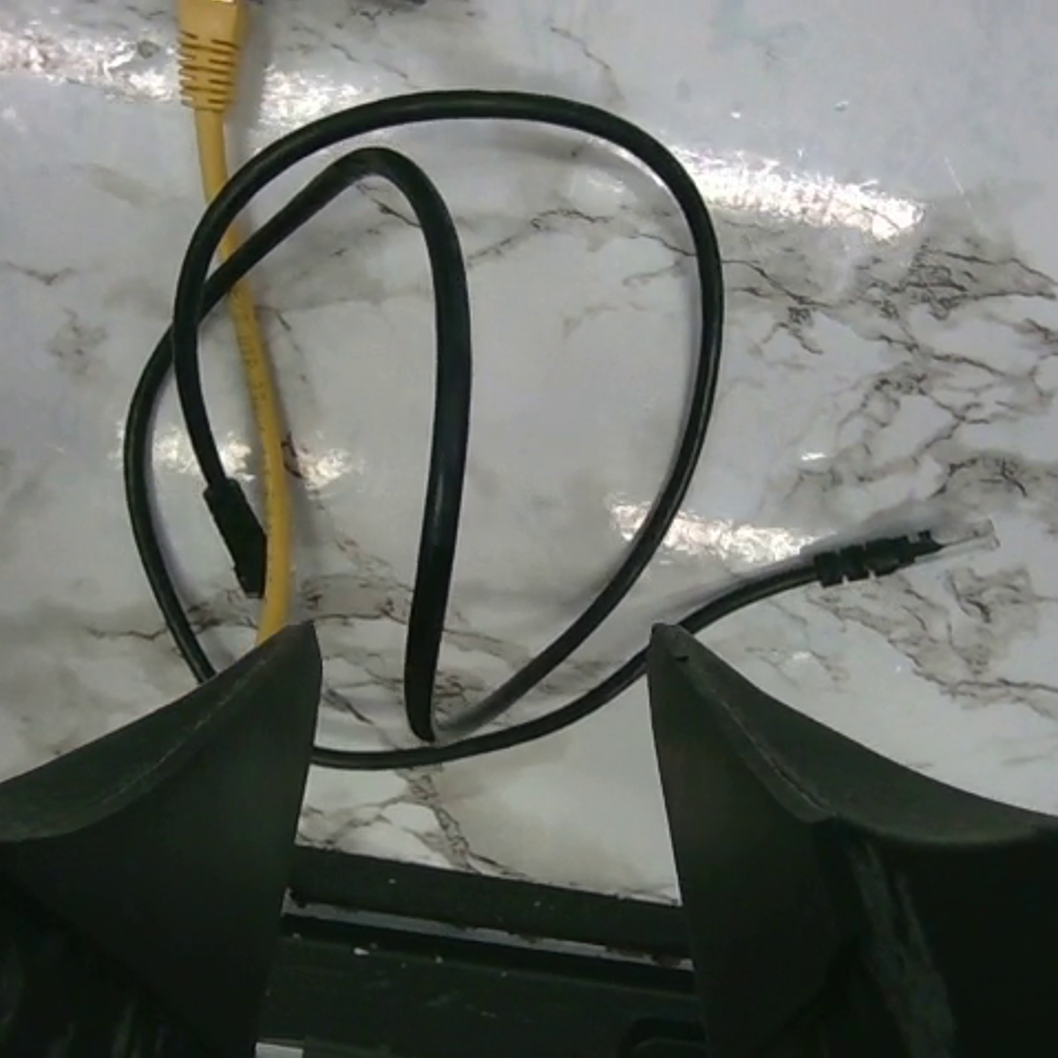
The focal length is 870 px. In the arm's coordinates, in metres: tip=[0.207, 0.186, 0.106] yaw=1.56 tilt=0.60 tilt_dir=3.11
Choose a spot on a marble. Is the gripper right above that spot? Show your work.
Marble: at (959, 191)
Going straight down, the gripper lands at: (490, 513)
Offset right in the image: about 0.118 m
Offset up in the image: about 0.081 m
Image right, in the arm's axes = (cos(yaw), sin(yaw)) = (cos(1.56), sin(1.56)) = (0.011, 1.000)
Image up, in the arm's axes = (-sin(yaw), cos(yaw)) = (-1.000, 0.011)
Move = offset right * image right + offset up * image up = 0.118 * (0.011, 1.000) + 0.081 * (-1.000, 0.011) = (-0.080, 0.119) m
New position = tip + move = (0.207, 0.186) + (-0.080, 0.119) = (0.127, 0.305) m
Distance to move = sqrt((-0.080)^2 + 0.119^2) = 0.143 m
Lined up (within 0.02 m)? 0.143 >= 0.02, so no
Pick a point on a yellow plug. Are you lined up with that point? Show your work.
Yellow plug: at (208, 73)
Going straight down, the gripper lands at: (490, 513)
Offset right in the image: about -0.059 m
Offset up in the image: about 0.105 m
Image right, in the arm's axes = (cos(yaw), sin(yaw)) = (cos(1.56), sin(1.56)) = (0.011, 1.000)
Image up, in the arm's axes = (-sin(yaw), cos(yaw)) = (-1.000, 0.011)
Move = offset right * image right + offset up * image up = -0.059 * (0.011, 1.000) + 0.105 * (-1.000, 0.011) = (-0.106, -0.058) m
New position = tip + move = (0.207, 0.186) + (-0.106, -0.058) = (0.101, 0.128) m
Distance to move = sqrt((-0.106)^2 + (-0.058)^2) = 0.121 m
Lined up (within 0.02 m)? 0.121 >= 0.02, so no
